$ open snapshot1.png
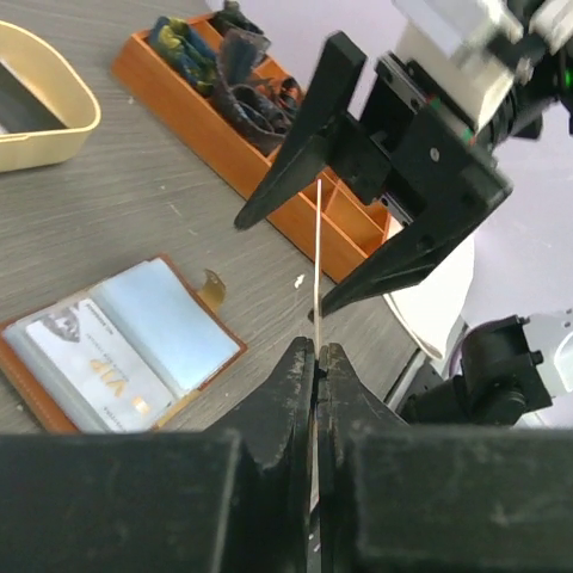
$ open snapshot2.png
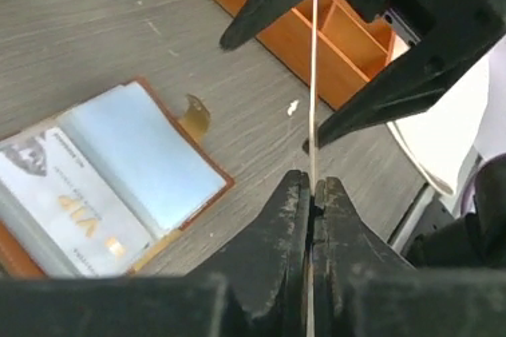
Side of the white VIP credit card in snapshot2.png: left.
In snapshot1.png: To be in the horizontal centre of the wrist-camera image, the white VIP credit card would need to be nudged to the right.
